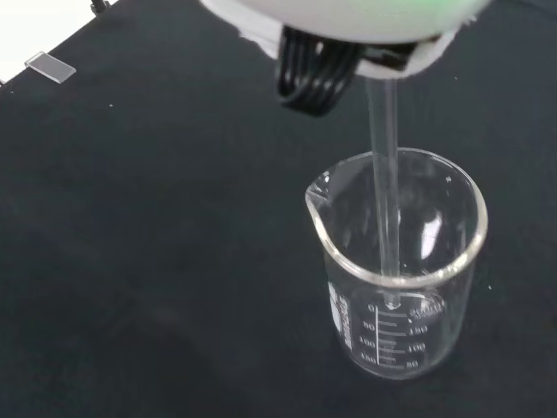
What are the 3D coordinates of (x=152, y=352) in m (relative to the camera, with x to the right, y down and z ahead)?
(-0.066, 0.076, 0.324)

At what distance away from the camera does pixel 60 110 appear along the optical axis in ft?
1.500

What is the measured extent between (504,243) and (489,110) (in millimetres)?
105

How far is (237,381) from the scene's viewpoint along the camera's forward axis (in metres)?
0.308

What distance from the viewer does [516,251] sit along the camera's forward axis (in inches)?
13.04

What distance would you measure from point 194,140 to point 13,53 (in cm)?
141.5

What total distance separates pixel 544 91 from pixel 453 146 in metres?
0.077

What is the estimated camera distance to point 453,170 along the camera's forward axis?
250 millimetres

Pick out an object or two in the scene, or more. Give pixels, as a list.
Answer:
- clear glass beaker (405, 263)
- thin glass rod (385, 200)

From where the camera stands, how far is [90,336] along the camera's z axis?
0.335 meters

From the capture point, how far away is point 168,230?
1.225 ft

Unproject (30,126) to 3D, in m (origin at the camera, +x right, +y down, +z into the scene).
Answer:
(-0.180, -0.060, 0.451)

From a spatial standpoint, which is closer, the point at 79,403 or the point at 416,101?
the point at 79,403

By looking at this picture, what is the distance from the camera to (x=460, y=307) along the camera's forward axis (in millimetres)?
264

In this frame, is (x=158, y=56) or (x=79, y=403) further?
(x=158, y=56)

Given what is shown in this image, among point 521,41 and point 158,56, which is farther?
point 158,56

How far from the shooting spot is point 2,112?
1.525ft

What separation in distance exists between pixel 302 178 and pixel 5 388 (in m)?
0.203
